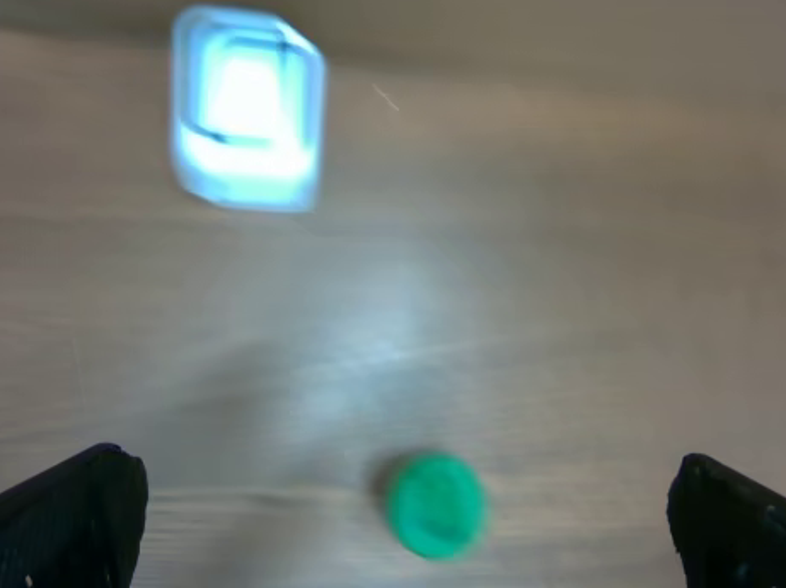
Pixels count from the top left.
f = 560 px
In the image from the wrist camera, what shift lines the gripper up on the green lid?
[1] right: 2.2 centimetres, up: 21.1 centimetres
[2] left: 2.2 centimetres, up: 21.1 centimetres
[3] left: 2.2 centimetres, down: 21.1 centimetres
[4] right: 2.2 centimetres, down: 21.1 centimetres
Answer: 4
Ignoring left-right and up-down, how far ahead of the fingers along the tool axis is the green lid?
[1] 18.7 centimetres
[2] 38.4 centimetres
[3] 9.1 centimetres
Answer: 1
